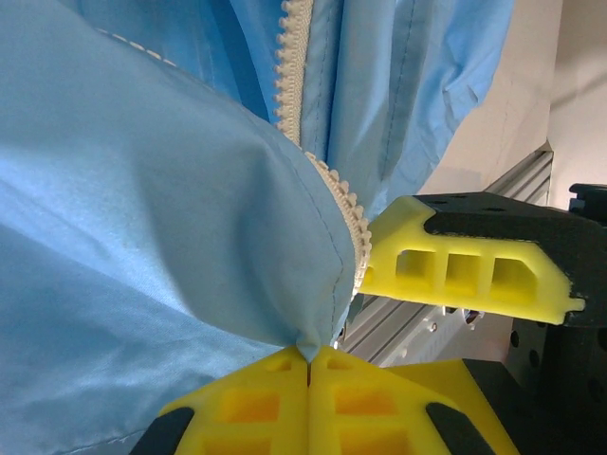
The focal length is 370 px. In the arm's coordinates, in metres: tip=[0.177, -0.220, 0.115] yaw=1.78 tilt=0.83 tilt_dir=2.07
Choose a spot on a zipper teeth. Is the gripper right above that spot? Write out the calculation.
Zipper teeth: at (357, 223)
Going straight down, the gripper lands at: (159, 281)
Error right in the picture ≈ 0.019 m
Error up in the picture ≈ 0.033 m
Picture right, in the arm's axes = (cos(yaw), sin(yaw)) = (cos(1.78), sin(1.78)) = (-0.208, 0.978)
Picture up, in the arm's axes = (-sin(yaw), cos(yaw)) = (-0.978, -0.208)
Move = error right * picture right + error up * picture up = 0.019 * (-0.208, 0.978) + 0.033 * (-0.978, -0.208) = (-0.036, 0.012) m
Goal = tip + move = (0.177, -0.220) + (-0.036, 0.012) = (0.141, -0.208) m
Length of the move = sqrt((-0.036)^2 + 0.012^2) = 0.038 m
Lined up (within 0.02 m)? 0.038 >= 0.02, so no
